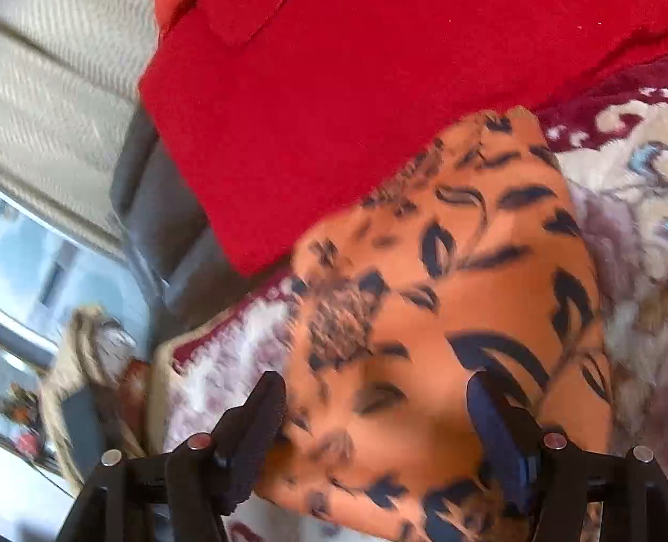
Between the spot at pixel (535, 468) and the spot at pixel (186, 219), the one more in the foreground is the spot at pixel (535, 468).
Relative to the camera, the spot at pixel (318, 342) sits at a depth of 19.6 centimeters.
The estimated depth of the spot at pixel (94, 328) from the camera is 72.1 centimeters.
